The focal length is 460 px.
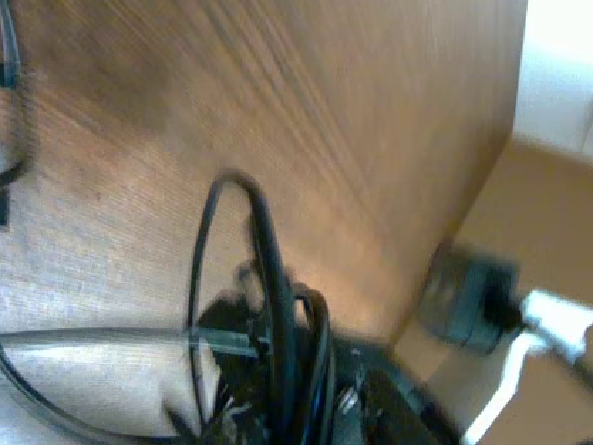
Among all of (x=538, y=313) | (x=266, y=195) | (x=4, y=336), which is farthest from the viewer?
(x=266, y=195)

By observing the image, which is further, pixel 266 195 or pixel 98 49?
pixel 266 195

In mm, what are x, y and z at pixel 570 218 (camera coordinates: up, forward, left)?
(9, 874, -545)

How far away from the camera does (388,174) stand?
0.49 metres

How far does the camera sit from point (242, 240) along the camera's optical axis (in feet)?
1.05

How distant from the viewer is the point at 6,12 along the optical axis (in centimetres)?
15.6

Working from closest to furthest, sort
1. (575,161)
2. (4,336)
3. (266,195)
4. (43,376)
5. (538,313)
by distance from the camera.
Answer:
(538,313) < (4,336) < (43,376) < (266,195) < (575,161)

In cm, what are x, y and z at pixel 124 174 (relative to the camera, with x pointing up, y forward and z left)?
(2.2, 21.9, 7.9)

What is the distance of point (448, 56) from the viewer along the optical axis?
47.8 centimetres

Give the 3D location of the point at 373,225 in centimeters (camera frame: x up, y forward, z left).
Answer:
(-0.3, 51.2, -8.6)

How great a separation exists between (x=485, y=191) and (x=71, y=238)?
0.90 metres

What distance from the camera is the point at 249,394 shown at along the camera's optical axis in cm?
7.9

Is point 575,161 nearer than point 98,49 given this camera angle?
No

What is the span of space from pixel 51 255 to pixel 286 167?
0.530 ft

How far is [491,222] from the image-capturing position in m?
0.93

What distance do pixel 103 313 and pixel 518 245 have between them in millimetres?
845

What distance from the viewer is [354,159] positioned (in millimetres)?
404

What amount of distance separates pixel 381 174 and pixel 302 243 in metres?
0.13

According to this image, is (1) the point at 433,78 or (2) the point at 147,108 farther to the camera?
(1) the point at 433,78

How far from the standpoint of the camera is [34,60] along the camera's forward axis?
16.8 cm

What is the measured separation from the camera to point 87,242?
219mm

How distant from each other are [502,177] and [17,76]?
3.127 ft

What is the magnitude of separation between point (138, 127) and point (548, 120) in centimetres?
86.4
